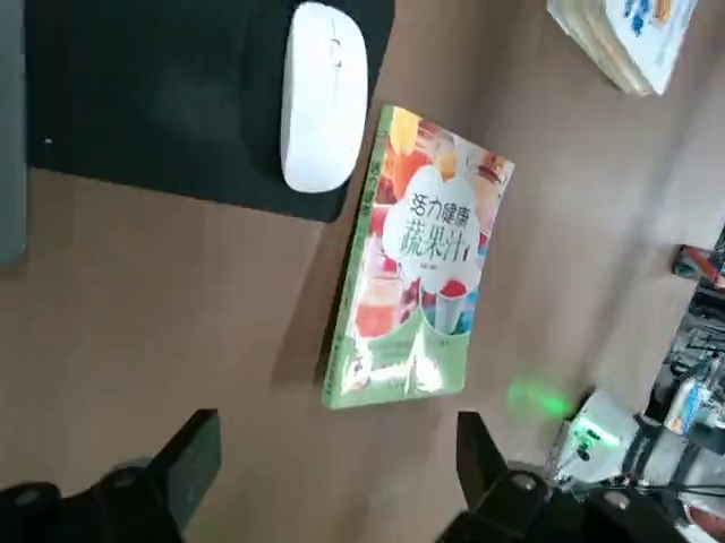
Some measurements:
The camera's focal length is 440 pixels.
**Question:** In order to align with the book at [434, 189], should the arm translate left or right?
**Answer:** Confirmed: right.

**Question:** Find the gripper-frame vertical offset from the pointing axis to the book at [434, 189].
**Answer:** Shift 98 mm up.

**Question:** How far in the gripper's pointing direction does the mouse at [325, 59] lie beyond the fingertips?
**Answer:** The mouse at [325, 59]: 125 mm.

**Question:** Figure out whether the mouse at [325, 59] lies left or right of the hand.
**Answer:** My answer: left.

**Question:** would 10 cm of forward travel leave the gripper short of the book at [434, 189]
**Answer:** yes

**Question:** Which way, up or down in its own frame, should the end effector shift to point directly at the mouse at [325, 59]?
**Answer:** Move up.

